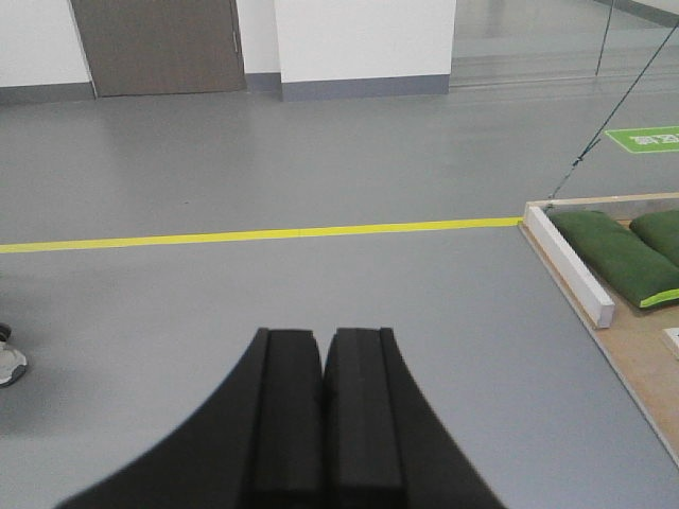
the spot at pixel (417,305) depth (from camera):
147 cm
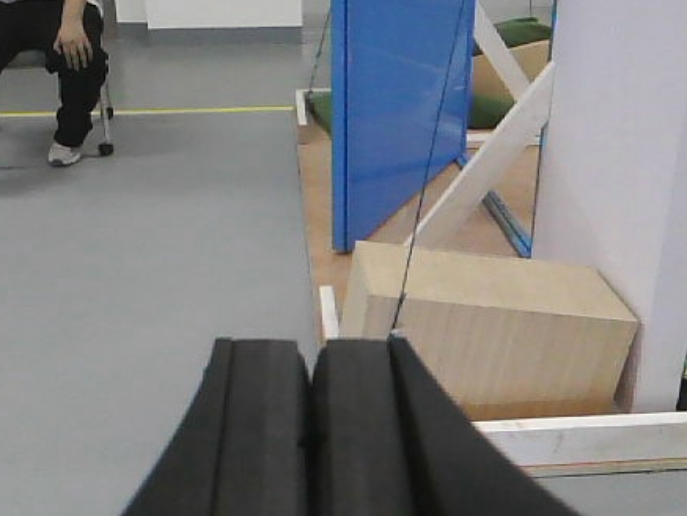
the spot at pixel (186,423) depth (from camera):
10 cm
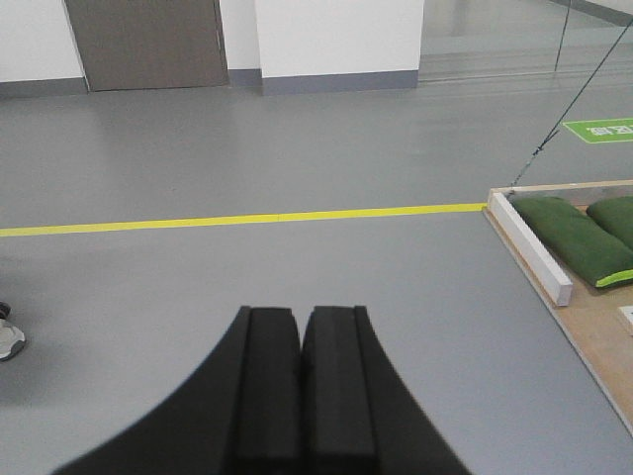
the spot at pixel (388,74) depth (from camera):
300 cm
